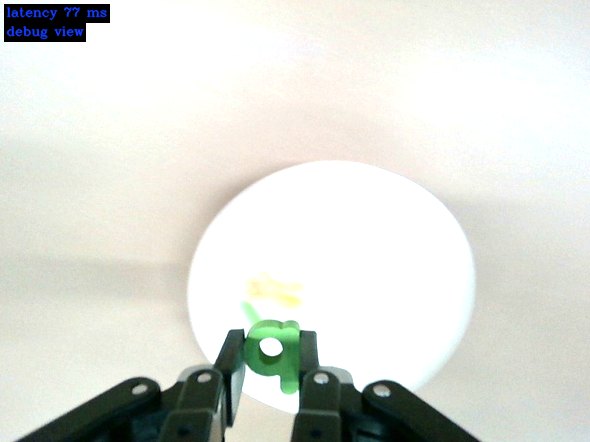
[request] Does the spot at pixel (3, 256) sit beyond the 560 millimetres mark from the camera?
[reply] no
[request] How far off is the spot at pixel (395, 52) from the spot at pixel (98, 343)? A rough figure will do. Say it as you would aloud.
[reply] three hundred six millimetres
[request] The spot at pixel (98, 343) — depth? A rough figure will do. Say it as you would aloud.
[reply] two hundred seventy-four millimetres
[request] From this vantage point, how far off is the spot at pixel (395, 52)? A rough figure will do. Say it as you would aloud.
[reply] two hundred thirty-nine millimetres
